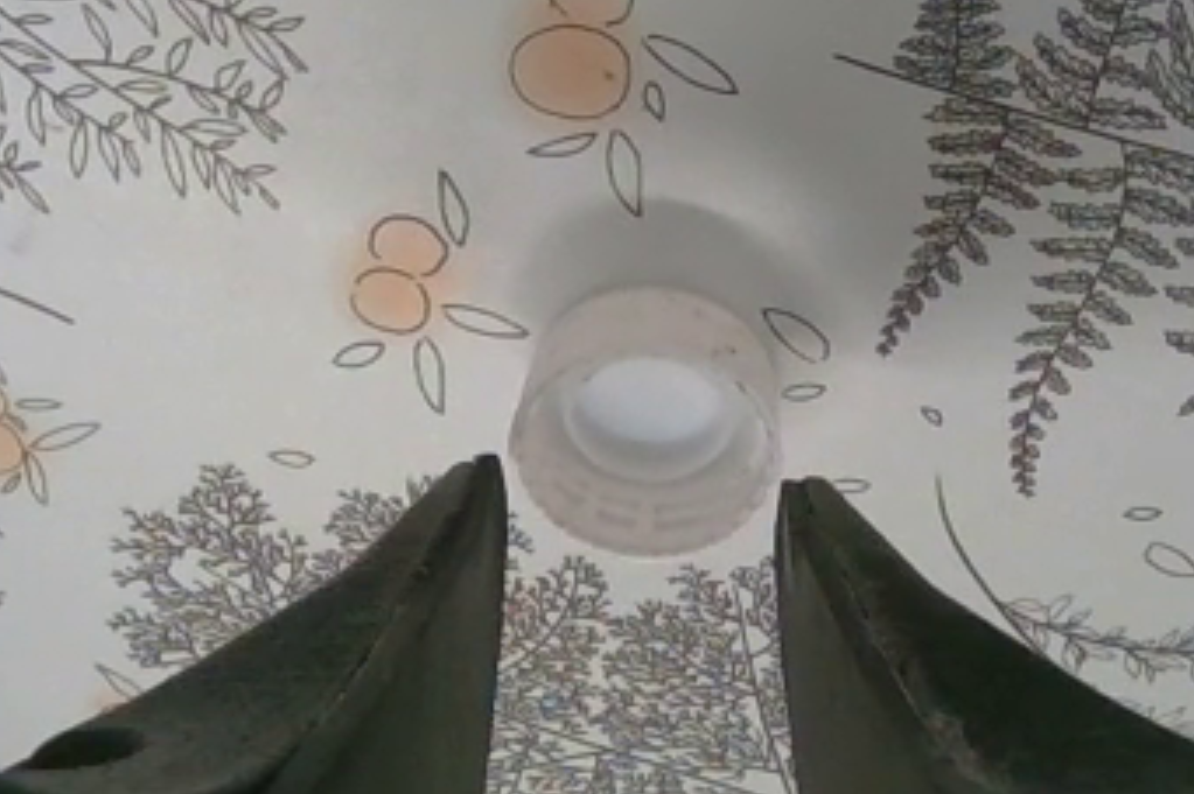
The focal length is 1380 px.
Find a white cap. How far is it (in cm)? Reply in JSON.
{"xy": [642, 438], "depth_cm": 16.2}
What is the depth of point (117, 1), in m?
0.147
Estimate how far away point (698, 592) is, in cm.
18.6
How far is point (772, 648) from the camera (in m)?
0.190
